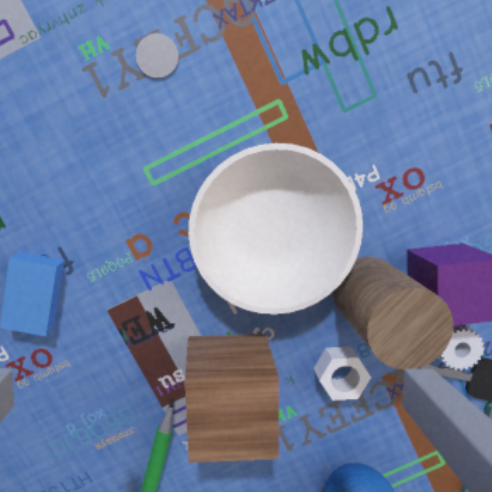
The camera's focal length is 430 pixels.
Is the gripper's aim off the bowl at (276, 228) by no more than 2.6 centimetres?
No.
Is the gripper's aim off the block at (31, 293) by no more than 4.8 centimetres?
No.
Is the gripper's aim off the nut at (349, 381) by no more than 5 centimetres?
No.
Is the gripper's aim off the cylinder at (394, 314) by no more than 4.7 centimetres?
No.
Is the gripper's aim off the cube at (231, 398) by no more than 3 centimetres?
No.
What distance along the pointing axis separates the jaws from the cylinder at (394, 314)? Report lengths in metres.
0.080
